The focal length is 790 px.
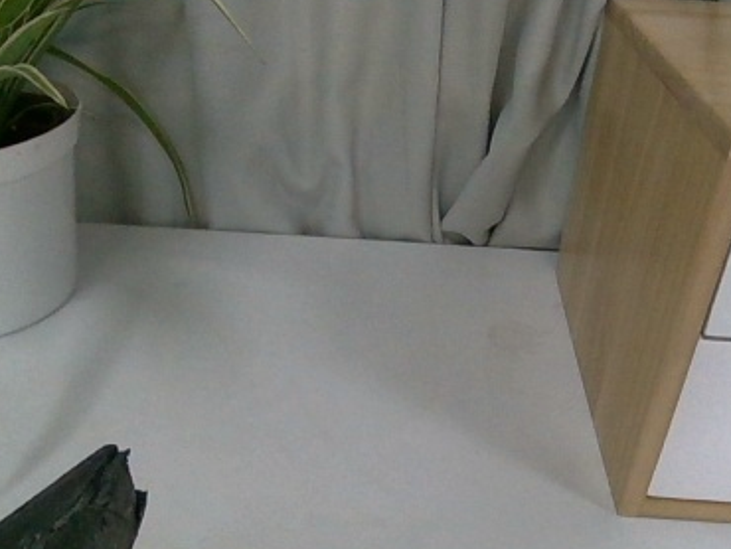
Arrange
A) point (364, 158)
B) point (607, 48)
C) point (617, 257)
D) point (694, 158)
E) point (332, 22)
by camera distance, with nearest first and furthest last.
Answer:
1. point (694, 158)
2. point (617, 257)
3. point (607, 48)
4. point (332, 22)
5. point (364, 158)

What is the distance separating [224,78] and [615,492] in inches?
15.26

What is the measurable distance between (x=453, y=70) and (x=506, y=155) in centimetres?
7.2

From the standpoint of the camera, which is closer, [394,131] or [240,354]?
[240,354]

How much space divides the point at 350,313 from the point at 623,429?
223mm

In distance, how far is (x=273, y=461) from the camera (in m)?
0.432

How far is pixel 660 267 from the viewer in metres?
0.365

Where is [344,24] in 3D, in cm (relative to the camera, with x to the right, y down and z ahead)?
(-1.4, -17.5, 56.6)

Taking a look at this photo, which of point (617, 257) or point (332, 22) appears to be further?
point (332, 22)

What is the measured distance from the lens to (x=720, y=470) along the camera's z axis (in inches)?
14.79

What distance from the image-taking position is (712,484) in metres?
0.381

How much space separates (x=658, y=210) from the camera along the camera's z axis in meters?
0.373

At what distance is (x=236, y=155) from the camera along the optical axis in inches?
24.43

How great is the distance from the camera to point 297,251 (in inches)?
25.17

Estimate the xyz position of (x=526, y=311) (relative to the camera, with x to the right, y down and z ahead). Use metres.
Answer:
(0.118, 0.027, 0.575)

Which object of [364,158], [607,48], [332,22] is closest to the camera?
[607,48]

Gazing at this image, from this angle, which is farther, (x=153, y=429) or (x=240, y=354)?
(x=240, y=354)

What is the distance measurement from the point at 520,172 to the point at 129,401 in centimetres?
33.1

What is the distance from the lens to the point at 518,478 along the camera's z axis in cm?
42.5

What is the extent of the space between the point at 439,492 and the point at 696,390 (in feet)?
0.469

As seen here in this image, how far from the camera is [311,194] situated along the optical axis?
0.647 meters

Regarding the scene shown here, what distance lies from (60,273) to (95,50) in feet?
0.576

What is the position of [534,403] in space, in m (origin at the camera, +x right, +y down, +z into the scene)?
(0.105, 0.080, 0.483)
